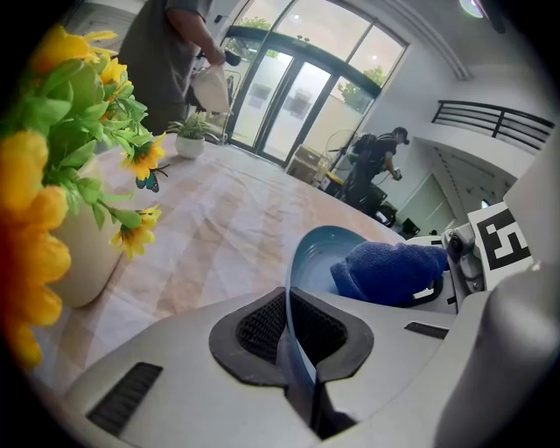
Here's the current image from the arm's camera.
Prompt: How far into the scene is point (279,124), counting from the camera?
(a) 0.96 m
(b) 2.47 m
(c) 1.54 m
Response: b

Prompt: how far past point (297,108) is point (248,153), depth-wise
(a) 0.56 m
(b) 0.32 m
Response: a

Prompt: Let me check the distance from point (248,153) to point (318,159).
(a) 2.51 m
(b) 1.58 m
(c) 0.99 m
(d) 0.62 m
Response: b

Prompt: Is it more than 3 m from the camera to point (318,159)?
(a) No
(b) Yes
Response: a

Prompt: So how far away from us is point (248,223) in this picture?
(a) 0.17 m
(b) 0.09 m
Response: a

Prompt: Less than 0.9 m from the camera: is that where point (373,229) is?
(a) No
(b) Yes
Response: b

